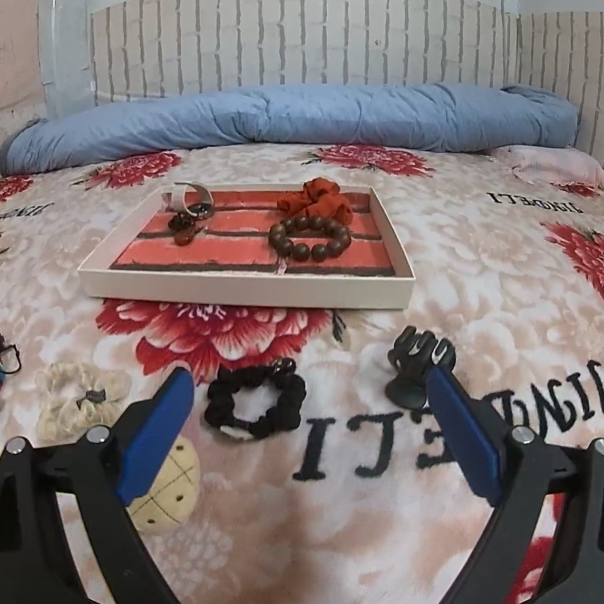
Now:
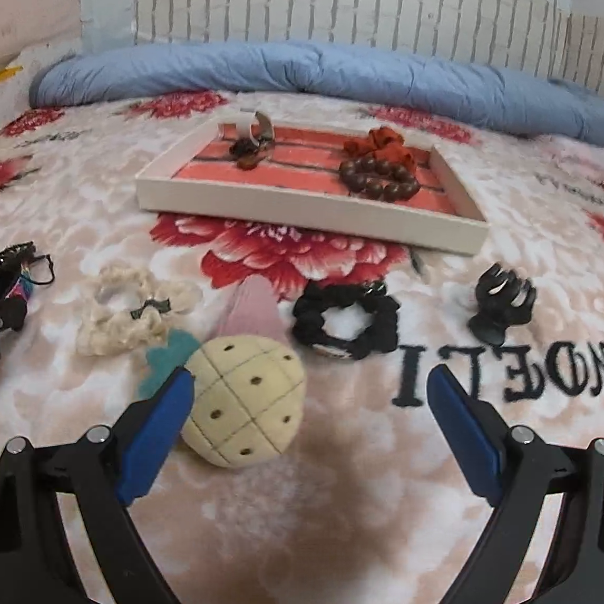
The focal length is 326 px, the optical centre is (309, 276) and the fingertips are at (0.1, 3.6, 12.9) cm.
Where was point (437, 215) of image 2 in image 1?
[358, 278]
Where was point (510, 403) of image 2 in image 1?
[423, 470]
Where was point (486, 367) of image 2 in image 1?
[401, 432]
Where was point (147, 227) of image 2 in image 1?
[94, 314]
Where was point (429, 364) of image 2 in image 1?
[336, 438]
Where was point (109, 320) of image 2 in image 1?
[61, 407]
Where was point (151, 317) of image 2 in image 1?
[88, 409]
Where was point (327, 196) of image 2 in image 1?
[249, 273]
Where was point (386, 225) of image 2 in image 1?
[306, 295]
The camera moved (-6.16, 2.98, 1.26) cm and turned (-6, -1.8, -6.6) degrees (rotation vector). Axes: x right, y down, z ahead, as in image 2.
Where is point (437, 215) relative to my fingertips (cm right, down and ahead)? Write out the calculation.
In image 1: (358, 278)
Lens distortion: too large to triangulate
Depth by eye ~ 25.6 cm
Right of the camera ~ 10.8 cm
Down from the camera ~ -5.1 cm
Offset = (right, down, depth) - fingertips = (10.8, -5.1, 25.6) - (0.1, 3.6, 12.9) = (10.7, -8.7, 12.7) cm
Would the fingertips close on that exact spot? no
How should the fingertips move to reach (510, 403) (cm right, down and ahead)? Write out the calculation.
In image 1: (423, 470)
Lens distortion: too large to triangulate
Depth by eye ~ 16.2 cm
Right of the camera ~ 12.5 cm
Down from the camera ~ 7.9 cm
Offset = (right, down, depth) - fingertips = (12.5, 7.9, 16.2) - (0.1, 3.6, 12.9) = (12.4, 4.3, 3.3) cm
Would the fingertips close on that exact spot? no
